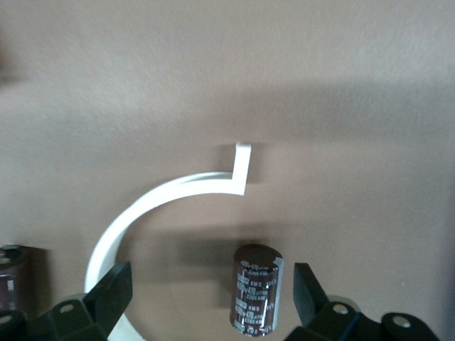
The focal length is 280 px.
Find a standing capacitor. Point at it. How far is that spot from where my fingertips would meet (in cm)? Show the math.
Where the fingertips would meet: pixel (212, 277), depth ≈ 16.4 cm
Standing capacitor: pixel (257, 295), depth ≈ 15.5 cm
Forward = object depth - fingertip depth = 15.5 - 16.4 = -0.9 cm
Right of the fingertips ≈ 2.6 cm
Down from the fingertips ≈ 0.6 cm
Distance = sqrt(forward^2 + right^2 + down^2) = sqrt((-0.9)^2 + 2.6^2 + 0.6^2) = 2.8 cm
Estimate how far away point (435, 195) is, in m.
0.167
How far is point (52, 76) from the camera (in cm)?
15.7
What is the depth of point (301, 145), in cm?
16.2
